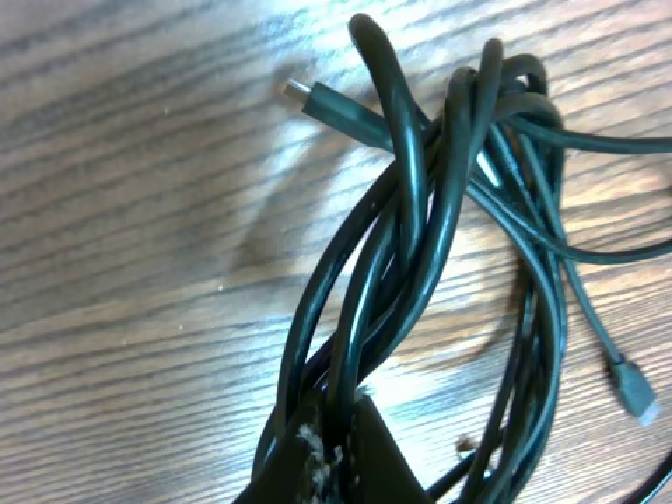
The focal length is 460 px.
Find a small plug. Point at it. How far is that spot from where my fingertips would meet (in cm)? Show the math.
Where the fingertips would meet: at (341, 414), depth ≈ 9.5 cm
Small plug: at (632, 387), depth ≈ 19.9 cm
Forward = object depth - fingertip depth = 19.9 - 9.5 = 10.4 cm
Right of the fingertips ≈ 12.7 cm
Down from the fingertips ≈ 2.6 cm
Straight-line distance = √(forward² + right² + down²) = √(10.4² + 12.7² + 2.6²) = 16.6 cm
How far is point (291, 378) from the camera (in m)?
0.100
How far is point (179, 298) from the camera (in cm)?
15.2
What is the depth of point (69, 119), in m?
0.128
